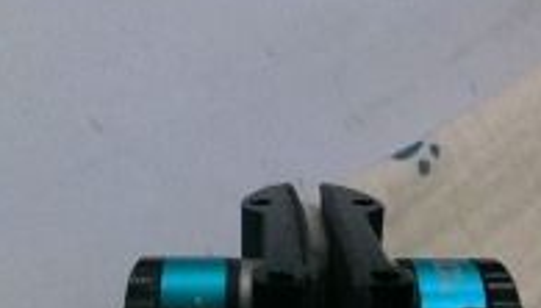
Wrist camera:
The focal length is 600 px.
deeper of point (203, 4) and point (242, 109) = point (203, 4)
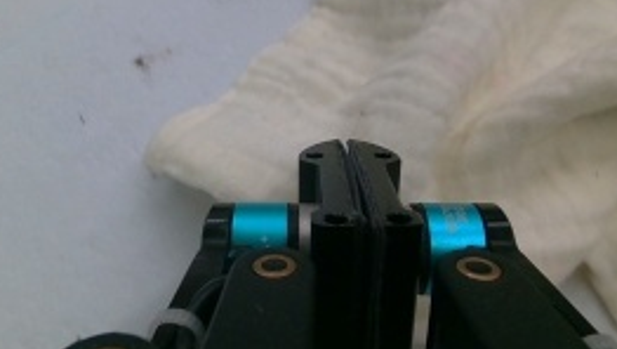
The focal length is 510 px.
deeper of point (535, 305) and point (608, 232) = point (608, 232)
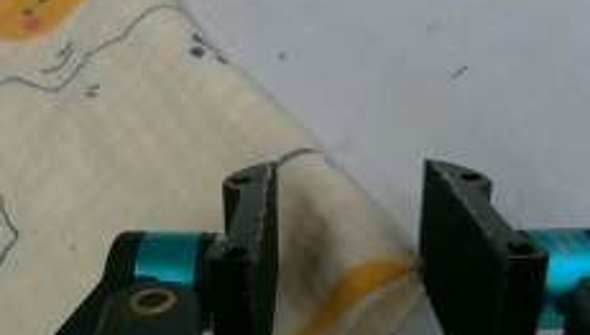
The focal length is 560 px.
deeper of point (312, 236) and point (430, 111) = point (430, 111)
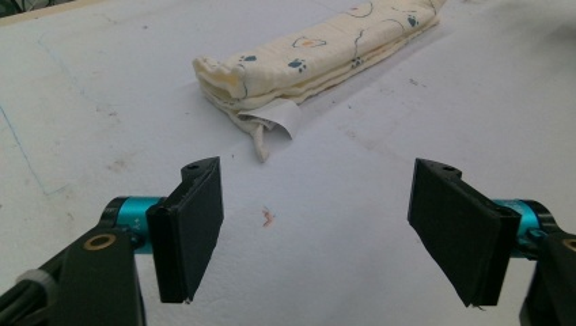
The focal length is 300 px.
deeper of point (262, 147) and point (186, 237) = point (262, 147)
